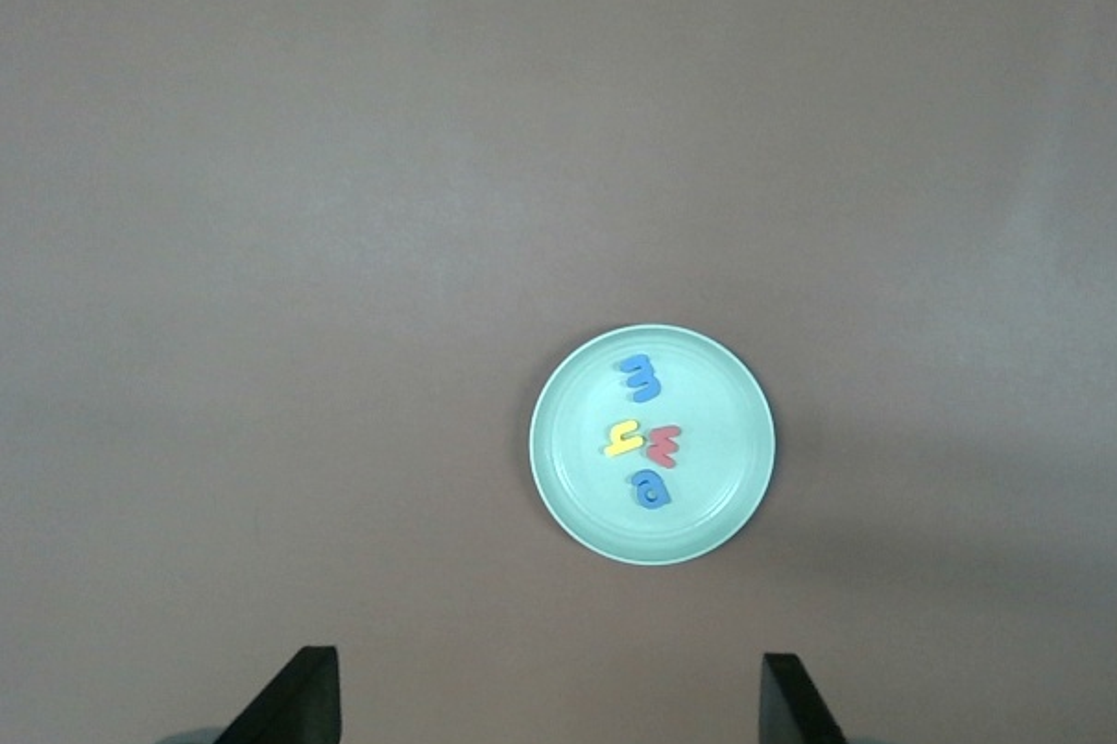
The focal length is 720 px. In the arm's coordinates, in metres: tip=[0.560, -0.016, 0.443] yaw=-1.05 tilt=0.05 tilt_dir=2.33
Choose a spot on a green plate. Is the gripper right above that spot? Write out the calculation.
Green plate: at (661, 497)
Where the gripper would land: (611, 438)
Gap right in the picture ≈ 0.041 m
Gap up in the picture ≈ -0.051 m
Picture right, in the arm's axes = (cos(yaw), sin(yaw)) = (cos(-1.05), sin(-1.05)) = (0.498, -0.867)
Picture up, in the arm's axes = (-sin(yaw), cos(yaw)) = (0.867, 0.498)
Move = gap right * picture right + gap up * picture up = 0.041 * (0.498, -0.867) + (-0.051) * (0.867, 0.498) = (-0.024, -0.061) m
Target = tip + move = (0.560, -0.016) + (-0.024, -0.061) = (0.536, -0.077) m
Distance to move = sqrt((-0.024)^2 + (-0.061)^2) = 0.066 m
Lined up (within 0.02 m)? 0.066 >= 0.02, so no
